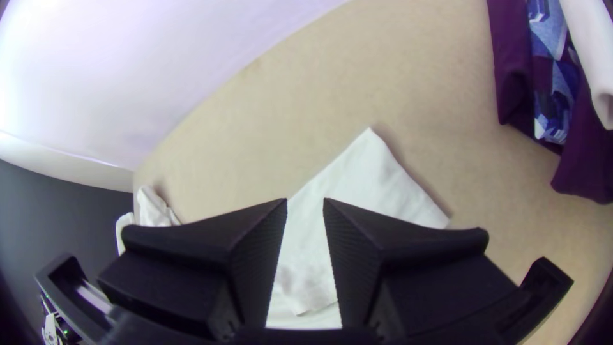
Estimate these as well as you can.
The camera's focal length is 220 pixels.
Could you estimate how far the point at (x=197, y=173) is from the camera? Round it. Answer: 32 cm
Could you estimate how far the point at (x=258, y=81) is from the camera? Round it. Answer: 28 cm
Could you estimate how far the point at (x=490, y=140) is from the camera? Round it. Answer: 13 cm
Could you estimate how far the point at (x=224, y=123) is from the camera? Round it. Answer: 30 cm
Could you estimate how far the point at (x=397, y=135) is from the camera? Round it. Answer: 18 cm
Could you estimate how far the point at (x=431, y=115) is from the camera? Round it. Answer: 16 cm
